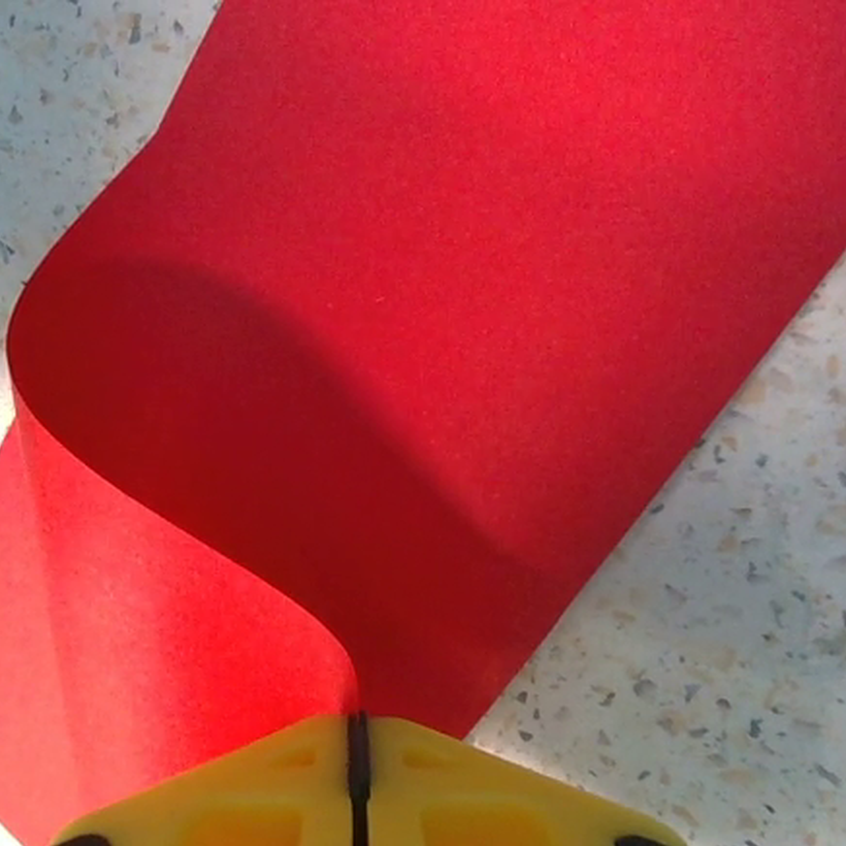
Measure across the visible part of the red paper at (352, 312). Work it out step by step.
Actual size: about 9.5 cm
Opposite edges: (144, 151), (627, 526)
Size in the image = sqrt((627 - 144)^2 + (526 - 151)^2) = 611 px
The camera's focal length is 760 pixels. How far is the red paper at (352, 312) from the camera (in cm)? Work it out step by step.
Distance from the camera = focal length * actual size / size in the image = 760 * 9.5 / 611 = 11.8 cm
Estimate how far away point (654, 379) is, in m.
0.10
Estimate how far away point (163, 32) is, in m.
0.12
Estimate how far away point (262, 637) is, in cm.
11.3
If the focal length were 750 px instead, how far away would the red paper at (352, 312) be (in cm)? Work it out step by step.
Distance from the camera = focal length * actual size / size in the image = 750 * 9.5 / 611 = 11.7 cm
